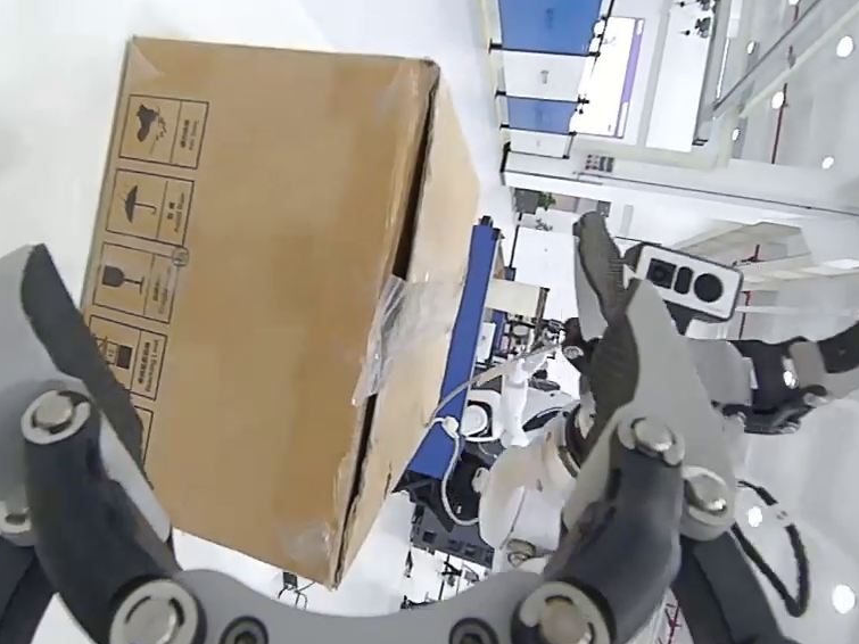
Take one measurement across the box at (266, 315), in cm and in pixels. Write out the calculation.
True size ≈ 23.9 cm
Opposite edges: (225, 545), (315, 53)
Size in the image = sqrt((315 - 225)^2 + (545 - 53)^2) = 500 px
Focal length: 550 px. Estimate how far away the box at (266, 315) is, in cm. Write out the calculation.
Depth = focal length * true size / size in the image = 550 * 23.9 / 500 = 26.3 cm
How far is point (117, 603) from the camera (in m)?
0.064
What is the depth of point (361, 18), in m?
2.200
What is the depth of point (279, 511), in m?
0.255
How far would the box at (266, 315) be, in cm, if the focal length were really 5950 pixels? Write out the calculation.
Depth = focal length * true size / size in the image = 5950 * 23.9 / 500 = 284.4 cm
